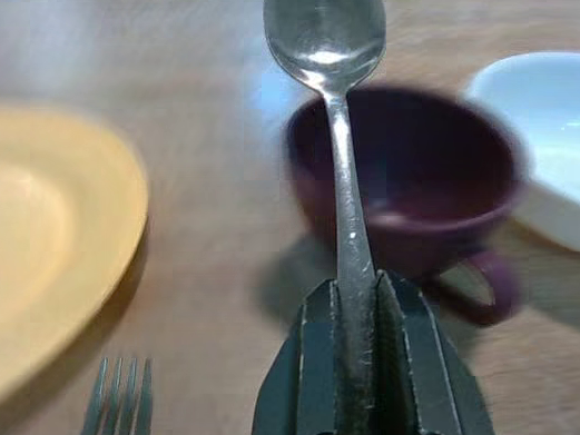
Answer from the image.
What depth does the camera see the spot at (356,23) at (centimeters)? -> About 15.0 centimeters.
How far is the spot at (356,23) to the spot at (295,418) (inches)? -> approx 5.0 inches
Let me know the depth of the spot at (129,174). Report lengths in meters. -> Depth: 0.223 meters.
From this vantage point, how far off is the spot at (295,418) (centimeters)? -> 6.5 centimeters, roughly.
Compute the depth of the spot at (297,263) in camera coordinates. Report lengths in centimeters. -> The spot at (297,263) sits about 20.1 centimeters away.
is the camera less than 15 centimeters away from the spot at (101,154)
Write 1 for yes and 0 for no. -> 0
